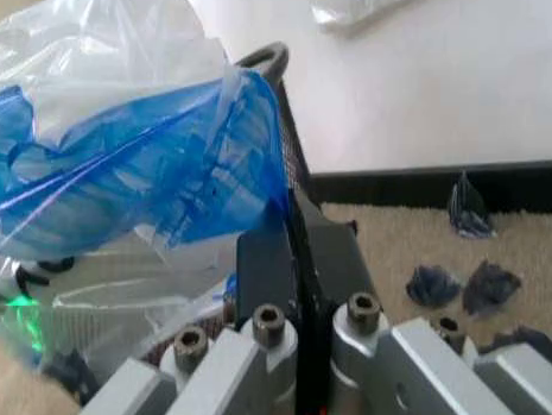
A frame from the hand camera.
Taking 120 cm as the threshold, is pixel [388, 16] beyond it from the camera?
no

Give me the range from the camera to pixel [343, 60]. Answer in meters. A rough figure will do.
0.59 m

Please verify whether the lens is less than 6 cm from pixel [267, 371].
no

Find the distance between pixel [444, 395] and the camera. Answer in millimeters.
68 mm

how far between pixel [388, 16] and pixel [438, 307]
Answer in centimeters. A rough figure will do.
27 cm

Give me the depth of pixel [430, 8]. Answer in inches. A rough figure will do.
18 in

